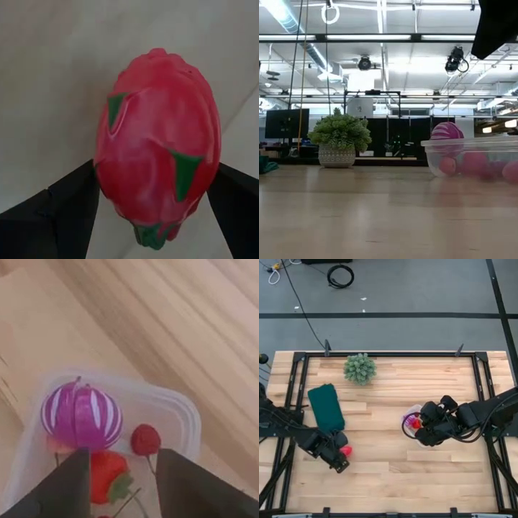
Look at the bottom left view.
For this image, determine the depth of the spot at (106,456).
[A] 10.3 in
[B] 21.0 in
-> A
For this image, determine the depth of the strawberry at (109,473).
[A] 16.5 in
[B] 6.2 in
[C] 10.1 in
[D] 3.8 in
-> C
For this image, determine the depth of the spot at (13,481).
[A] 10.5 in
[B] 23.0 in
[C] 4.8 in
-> A
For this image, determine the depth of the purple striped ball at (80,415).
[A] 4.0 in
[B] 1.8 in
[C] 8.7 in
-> C
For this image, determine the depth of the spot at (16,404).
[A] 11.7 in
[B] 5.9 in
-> A
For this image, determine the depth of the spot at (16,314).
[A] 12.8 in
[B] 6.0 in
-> A
